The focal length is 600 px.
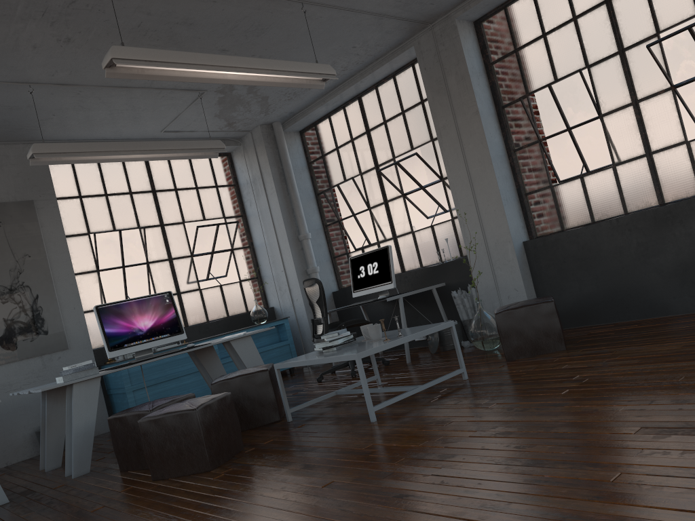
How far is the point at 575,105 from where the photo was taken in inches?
212

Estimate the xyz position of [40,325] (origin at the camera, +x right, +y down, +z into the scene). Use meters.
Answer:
(-3.21, 0.51, 6.28)

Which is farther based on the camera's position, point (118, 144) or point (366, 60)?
point (366, 60)

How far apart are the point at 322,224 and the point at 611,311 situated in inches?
162

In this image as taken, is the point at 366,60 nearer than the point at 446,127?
No

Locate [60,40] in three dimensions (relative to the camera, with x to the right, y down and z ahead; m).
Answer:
(-2.22, -1.83, 4.64)

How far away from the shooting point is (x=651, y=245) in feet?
16.5

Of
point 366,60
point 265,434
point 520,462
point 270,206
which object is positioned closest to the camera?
point 520,462

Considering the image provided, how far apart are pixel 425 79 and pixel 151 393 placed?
441 centimetres

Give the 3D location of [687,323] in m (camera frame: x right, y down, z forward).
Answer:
(2.51, 0.34, 4.44)

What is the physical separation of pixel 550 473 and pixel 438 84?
4748mm

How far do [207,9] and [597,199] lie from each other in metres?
3.71

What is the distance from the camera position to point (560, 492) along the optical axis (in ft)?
6.68

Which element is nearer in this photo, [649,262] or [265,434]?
[265,434]

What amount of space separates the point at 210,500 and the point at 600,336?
3326 millimetres

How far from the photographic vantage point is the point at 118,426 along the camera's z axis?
4.17 meters

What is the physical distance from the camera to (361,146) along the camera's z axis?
7542 millimetres

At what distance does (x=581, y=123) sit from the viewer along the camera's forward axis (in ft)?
17.8

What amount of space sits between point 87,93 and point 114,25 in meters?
1.27

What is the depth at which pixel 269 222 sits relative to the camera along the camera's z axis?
8.13 meters

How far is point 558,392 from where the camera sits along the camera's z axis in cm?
339

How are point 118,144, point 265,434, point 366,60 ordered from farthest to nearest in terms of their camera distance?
point 366,60
point 118,144
point 265,434

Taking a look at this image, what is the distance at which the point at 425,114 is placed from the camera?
670 centimetres
